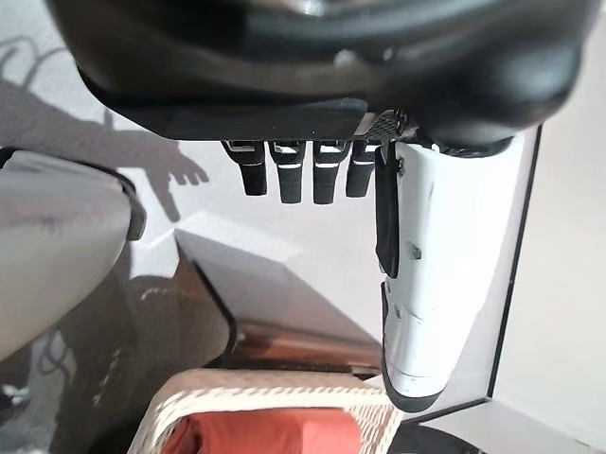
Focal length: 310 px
- nearest to cam (the low dark brown box @ (284, 340)|pixel (172, 311)): the low dark brown box @ (284, 340)
- camera depth of pixel (525, 301): 139.6 cm
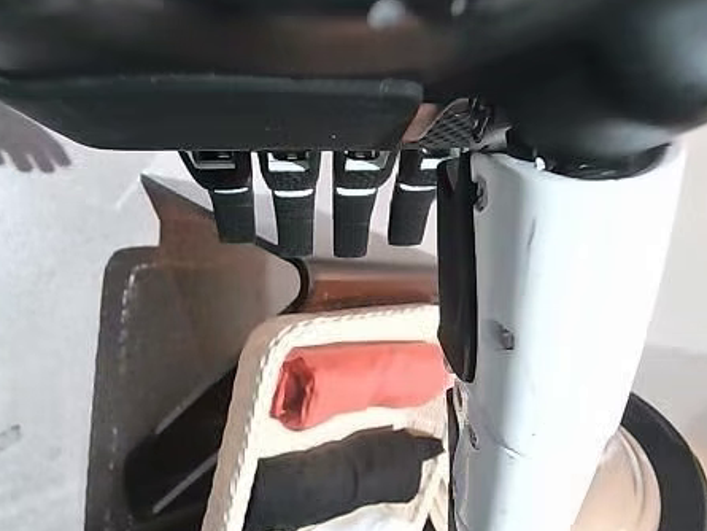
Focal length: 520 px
- nearest to cam (the red cloth @ (355, 380)|pixel (439, 493)): the red cloth @ (355, 380)
- camera depth of pixel (126, 428): 68.7 cm
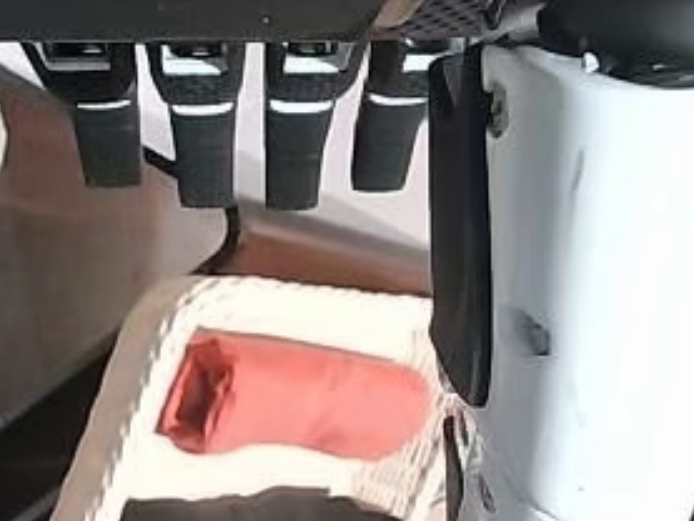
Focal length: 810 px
- nearest to cam (pixel (191, 394)|pixel (429, 407)): pixel (191, 394)
- camera depth of pixel (259, 397): 43.2 cm
